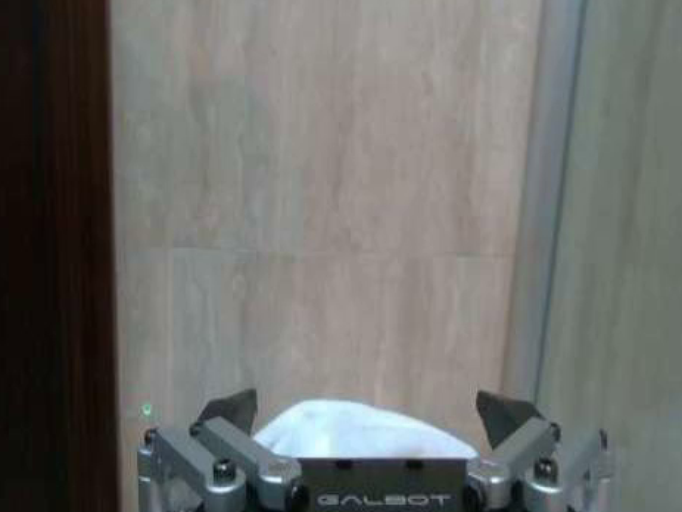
between the spot at pixel x=564, y=383 and the spot at pixel x=628, y=453 which is further from camera
=> the spot at pixel x=564, y=383
Say whether the spot at pixel x=420, y=243 is located less than 36 centimetres from the camera that shot this.
=> no
Measure how far the spot at pixel x=642, y=62 and the spot at pixel x=117, y=50 are from each other. (Unit: cm)
=> 56.5 centimetres
How long would a straight line from the spot at pixel x=181, y=112 to the spot at pixel x=628, y=453 be, in cm?
=> 56.8 centimetres
Estimate depth: the spot at pixel x=642, y=62. (Unit: cm)
=> 52.5 centimetres
Estimate the real-world distance between the spot at pixel x=167, y=83 and the spot at pixel x=420, y=243. (Unit: cm)
=> 31.8 centimetres
